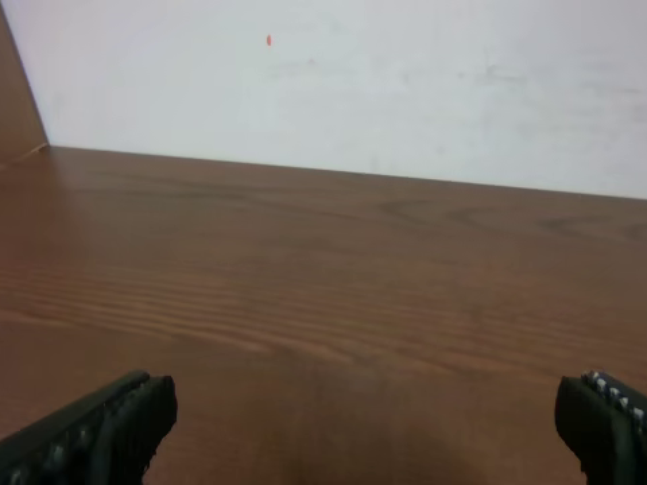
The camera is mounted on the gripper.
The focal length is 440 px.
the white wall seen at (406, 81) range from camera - 54.6 cm.
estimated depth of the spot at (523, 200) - 54.8 cm.
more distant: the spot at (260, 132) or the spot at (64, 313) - The spot at (260, 132).
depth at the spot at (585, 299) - 37.6 cm.
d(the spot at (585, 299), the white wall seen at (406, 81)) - 33.5 cm.
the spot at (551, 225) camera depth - 49.3 cm.
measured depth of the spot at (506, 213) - 51.6 cm.
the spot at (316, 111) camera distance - 59.0 cm.
